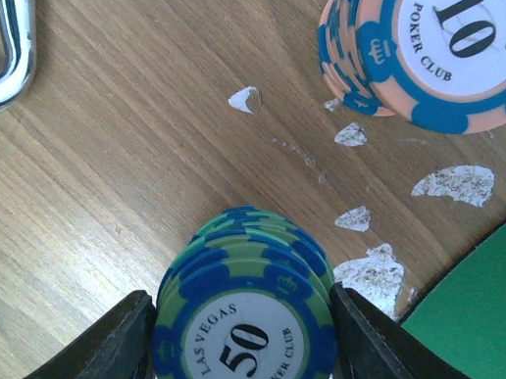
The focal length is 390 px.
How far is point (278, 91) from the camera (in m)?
0.12
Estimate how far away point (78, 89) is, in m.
0.12
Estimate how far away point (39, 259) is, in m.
0.12
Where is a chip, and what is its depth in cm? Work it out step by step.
Pixel: (245, 336)
Edges: (153, 334), (334, 334)
Size in the image = 334 − 153 = 181 px
Physical size ≈ 3.9 cm
Distance from the camera = focal length × physical size ÷ size in the image = 390 × 3.9 ÷ 181 = 8.4 cm
